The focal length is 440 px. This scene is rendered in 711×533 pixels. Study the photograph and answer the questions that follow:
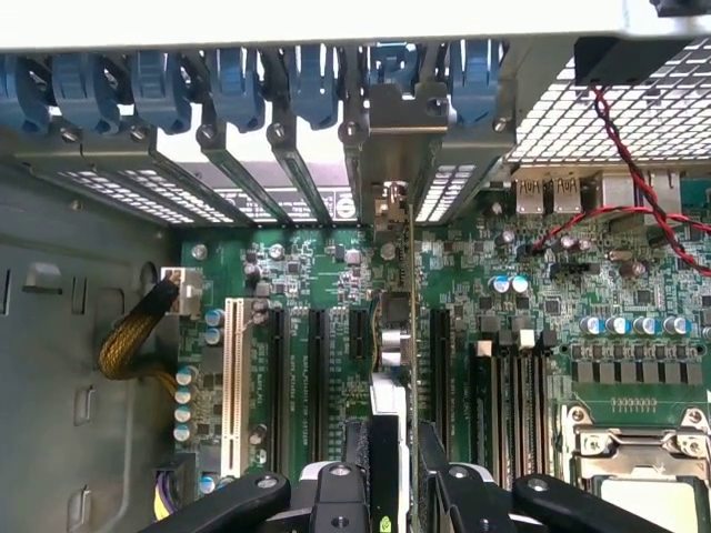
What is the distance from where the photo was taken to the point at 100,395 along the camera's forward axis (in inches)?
7.00

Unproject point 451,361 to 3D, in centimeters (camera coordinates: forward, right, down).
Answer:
(22.2, 4.9, 4.6)

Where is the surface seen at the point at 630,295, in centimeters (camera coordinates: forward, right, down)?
(22.0, 14.0, 1.2)

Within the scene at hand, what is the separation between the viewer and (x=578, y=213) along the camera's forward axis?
0.692 ft

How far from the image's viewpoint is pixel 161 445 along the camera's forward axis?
0.732ft

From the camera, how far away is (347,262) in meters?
0.230

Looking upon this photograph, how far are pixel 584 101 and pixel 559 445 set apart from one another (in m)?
0.162

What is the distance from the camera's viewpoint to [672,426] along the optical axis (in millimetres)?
212

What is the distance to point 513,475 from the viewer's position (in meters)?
0.212

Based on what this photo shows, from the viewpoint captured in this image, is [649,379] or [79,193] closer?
[79,193]

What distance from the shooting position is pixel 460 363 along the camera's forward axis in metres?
0.222

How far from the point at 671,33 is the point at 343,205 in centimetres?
14.5

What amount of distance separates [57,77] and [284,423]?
174 mm

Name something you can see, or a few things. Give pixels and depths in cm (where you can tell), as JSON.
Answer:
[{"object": "gpu", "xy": [412, 289]}, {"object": "big green motherboard", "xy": [534, 333], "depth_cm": 22.0}]

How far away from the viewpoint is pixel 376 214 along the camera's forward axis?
0.197 m

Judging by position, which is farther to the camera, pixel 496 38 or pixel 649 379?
pixel 649 379

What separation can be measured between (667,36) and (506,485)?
0.199 metres

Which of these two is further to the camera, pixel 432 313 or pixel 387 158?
pixel 432 313
